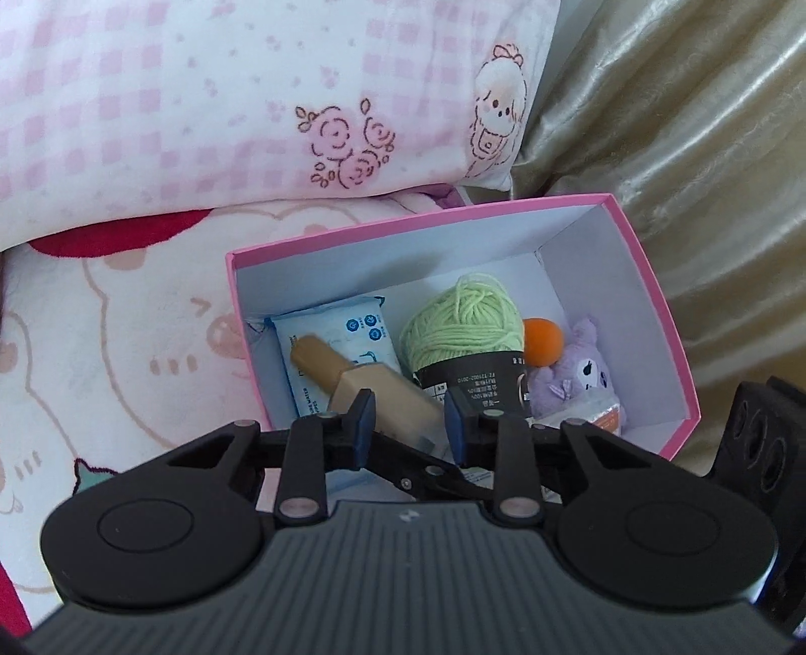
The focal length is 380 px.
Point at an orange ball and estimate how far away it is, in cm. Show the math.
Pixel: (544, 341)
Edges: (543, 318), (544, 366)
Size in the image = √((544 - 543)² + (366 - 318)²) = 48 px
Actual size ≈ 3.9 cm
Distance from the camera = focal length × actual size / size in the image = 380 × 3.9 / 48 = 30.9 cm
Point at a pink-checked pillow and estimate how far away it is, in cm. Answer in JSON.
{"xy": [226, 101], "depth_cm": 19.7}
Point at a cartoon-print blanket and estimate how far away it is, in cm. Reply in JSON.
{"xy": [115, 327], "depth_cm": 20.7}
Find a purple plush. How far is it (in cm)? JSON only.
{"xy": [579, 377], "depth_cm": 28.5}
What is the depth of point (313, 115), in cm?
23.8
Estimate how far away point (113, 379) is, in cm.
19.8
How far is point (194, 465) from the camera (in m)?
0.076
